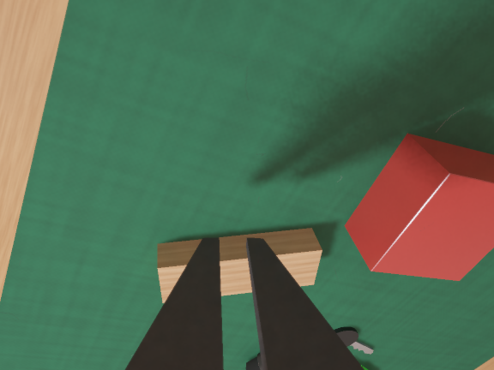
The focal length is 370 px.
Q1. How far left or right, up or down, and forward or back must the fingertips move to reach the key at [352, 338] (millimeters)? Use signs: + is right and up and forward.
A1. (+94, -135, +69)

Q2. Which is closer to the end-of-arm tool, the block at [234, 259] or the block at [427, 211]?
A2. block at [234, 259]

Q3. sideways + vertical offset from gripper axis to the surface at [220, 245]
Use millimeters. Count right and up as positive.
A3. (-4, -22)

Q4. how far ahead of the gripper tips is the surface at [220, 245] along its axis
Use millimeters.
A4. 29

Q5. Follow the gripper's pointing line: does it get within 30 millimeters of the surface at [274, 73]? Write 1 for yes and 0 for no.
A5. 0

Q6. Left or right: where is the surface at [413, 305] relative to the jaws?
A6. right

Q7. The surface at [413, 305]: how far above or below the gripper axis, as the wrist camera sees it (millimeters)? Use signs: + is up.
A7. -105

